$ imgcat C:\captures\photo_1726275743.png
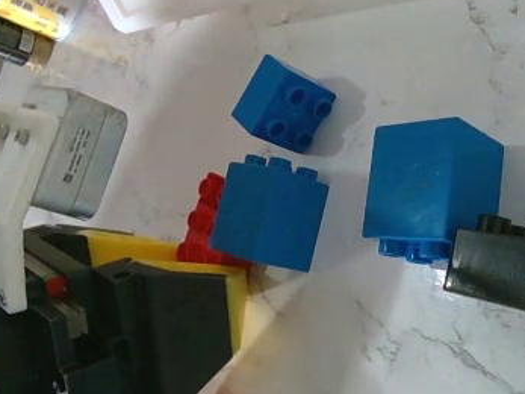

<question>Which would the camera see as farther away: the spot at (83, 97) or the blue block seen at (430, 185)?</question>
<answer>the spot at (83, 97)</answer>
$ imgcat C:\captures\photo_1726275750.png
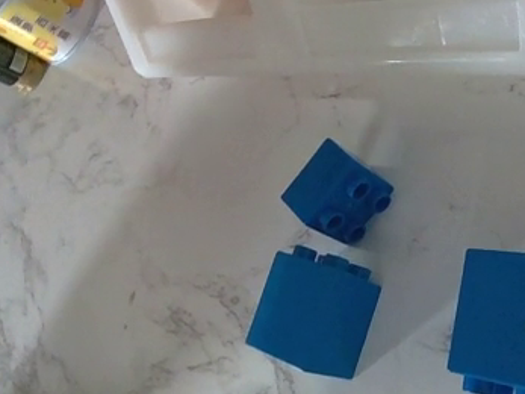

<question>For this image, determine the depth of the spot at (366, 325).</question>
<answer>23.1 centimeters</answer>
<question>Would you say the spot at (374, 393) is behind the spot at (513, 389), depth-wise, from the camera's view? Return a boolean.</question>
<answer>true</answer>
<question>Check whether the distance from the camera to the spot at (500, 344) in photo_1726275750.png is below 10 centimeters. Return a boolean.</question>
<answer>false</answer>
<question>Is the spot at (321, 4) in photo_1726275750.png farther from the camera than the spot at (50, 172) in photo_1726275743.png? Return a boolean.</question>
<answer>true</answer>
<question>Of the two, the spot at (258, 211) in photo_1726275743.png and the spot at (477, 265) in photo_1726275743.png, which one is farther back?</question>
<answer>the spot at (258, 211) in photo_1726275743.png</answer>
